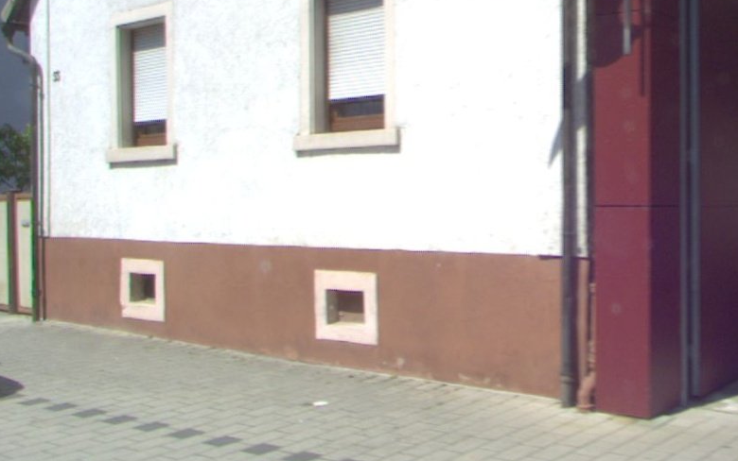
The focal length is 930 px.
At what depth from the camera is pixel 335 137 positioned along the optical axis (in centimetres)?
820

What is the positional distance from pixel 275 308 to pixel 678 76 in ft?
14.4

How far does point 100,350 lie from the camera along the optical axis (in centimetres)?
956

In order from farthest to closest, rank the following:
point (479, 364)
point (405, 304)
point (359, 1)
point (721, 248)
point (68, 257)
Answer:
point (68, 257) → point (359, 1) → point (405, 304) → point (479, 364) → point (721, 248)

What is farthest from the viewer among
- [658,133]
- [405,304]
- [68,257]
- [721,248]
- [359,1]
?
[68,257]

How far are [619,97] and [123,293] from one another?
6.53 metres

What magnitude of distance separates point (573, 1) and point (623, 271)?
6.06 ft

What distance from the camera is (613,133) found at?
608 cm

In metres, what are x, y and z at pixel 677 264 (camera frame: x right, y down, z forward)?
(2.11, 0.23, 6.13)

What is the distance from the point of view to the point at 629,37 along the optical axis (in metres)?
5.88

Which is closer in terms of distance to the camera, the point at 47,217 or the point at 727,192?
the point at 727,192

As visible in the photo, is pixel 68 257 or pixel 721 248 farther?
pixel 68 257

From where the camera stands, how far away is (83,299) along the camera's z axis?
11.4 m

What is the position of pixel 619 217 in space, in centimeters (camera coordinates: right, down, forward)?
(167, -8, 605)

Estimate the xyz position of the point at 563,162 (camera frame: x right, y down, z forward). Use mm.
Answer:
(1389, -465, 6519)

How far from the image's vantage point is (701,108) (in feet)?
20.7

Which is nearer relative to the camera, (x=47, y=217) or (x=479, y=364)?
(x=479, y=364)

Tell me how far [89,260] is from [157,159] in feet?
5.62

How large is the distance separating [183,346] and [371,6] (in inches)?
149

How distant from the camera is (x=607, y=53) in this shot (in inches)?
239

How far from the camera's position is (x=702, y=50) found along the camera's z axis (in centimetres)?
628

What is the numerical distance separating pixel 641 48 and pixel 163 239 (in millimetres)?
5927

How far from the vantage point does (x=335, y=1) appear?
846 centimetres
